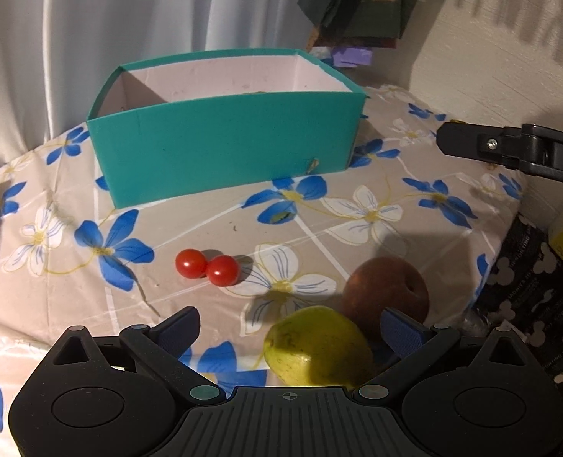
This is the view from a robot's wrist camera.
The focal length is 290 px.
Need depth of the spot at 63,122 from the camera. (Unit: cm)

Estimated at 38.2 cm.

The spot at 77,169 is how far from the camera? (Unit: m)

The spot at 77,169 sits about 0.326 m away.

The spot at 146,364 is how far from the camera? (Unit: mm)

I'd estimate 68 mm.

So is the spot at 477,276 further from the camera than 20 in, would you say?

no

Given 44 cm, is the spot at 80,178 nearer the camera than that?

yes

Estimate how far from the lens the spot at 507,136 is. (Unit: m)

Looks like 0.106 m.

